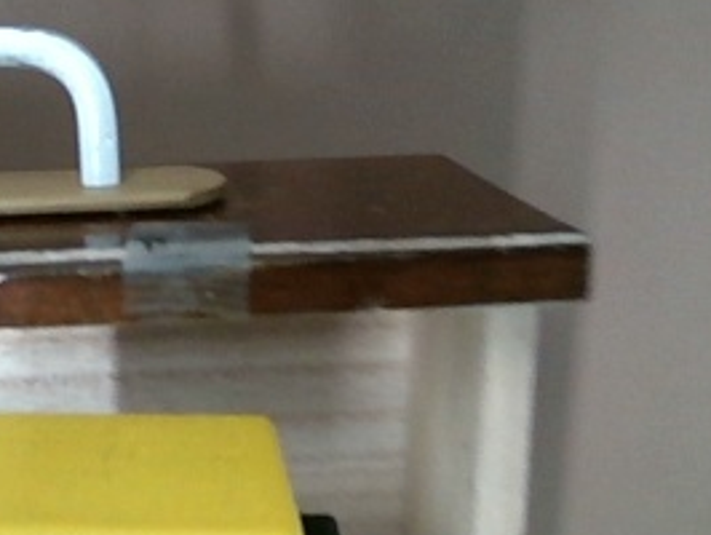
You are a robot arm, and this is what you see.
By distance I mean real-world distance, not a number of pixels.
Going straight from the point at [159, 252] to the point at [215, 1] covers 19.0 centimeters.
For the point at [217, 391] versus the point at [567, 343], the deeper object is the point at [567, 343].
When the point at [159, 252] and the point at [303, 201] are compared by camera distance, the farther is the point at [303, 201].
